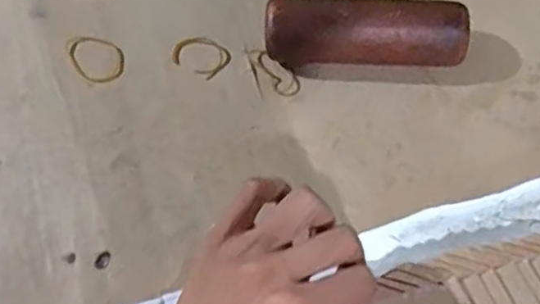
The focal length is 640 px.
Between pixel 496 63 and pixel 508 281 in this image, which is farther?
pixel 496 63

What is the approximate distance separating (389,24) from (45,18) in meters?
0.267

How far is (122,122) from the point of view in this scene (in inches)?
18.39

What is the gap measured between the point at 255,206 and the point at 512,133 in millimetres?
216

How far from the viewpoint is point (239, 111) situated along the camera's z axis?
0.475m

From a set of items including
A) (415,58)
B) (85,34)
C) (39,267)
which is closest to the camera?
(39,267)

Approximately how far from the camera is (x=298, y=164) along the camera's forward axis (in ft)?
1.477

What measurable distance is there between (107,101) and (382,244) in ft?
0.728

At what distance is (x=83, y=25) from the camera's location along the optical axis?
51.3cm

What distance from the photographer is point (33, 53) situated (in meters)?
0.496

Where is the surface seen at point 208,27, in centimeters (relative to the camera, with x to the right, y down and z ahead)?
(-4.8, -9.8, 51.0)

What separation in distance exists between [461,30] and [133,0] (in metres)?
0.261

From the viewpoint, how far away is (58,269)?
418mm

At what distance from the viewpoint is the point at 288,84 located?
0.485 metres

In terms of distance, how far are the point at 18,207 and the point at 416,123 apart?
279 mm

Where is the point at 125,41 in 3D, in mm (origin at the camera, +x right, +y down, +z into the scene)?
(-111, -86, 508)

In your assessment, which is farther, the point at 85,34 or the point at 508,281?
the point at 85,34

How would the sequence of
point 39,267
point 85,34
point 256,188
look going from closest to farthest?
1. point 256,188
2. point 39,267
3. point 85,34

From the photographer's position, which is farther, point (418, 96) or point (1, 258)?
point (418, 96)

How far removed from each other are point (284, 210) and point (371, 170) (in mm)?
132

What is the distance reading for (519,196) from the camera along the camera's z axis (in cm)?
42.9

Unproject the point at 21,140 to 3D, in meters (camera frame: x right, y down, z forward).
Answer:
(-0.172, -0.008, 0.462)

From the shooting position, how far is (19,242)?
42.6 cm
